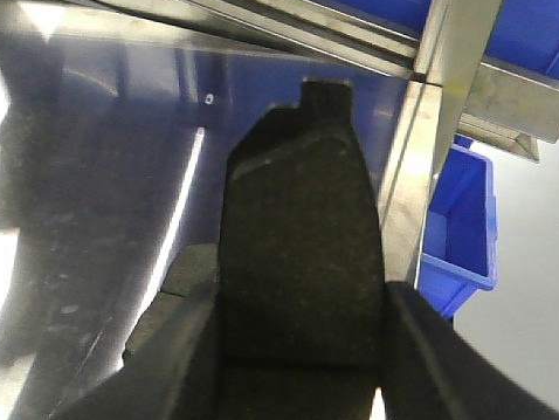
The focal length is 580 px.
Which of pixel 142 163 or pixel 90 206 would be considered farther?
pixel 142 163

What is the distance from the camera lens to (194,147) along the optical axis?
49.0 centimetres

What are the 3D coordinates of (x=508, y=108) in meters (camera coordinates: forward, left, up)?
(0.643, -0.257, 0.114)

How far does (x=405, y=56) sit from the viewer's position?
2.090ft

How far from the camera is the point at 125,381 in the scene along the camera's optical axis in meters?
0.082

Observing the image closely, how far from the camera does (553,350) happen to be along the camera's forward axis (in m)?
1.233

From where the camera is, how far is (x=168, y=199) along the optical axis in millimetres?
443

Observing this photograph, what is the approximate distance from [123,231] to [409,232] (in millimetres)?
210

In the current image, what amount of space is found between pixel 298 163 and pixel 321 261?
2.0cm

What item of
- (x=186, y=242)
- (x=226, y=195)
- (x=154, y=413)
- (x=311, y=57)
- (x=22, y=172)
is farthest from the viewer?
(x=311, y=57)

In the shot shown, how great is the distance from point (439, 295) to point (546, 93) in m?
0.464

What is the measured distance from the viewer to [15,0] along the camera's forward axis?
0.648 metres

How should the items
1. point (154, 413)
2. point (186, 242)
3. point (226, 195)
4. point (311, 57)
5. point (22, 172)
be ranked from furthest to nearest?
point (311, 57), point (22, 172), point (186, 242), point (226, 195), point (154, 413)

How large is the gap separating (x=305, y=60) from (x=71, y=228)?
0.311 meters

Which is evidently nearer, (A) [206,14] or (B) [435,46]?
(B) [435,46]

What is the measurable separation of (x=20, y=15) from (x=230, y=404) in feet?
2.054

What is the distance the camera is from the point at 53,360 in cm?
34.4

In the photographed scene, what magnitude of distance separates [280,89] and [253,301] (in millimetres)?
473

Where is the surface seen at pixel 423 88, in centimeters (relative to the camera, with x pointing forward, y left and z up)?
(58.8, -14.8, 12.5)

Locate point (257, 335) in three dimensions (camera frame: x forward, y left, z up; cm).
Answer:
(11.5, 0.4, -2.4)

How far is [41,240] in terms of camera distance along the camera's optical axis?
406 millimetres

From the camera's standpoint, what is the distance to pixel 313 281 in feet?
0.368

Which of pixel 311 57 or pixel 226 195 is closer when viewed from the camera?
pixel 226 195
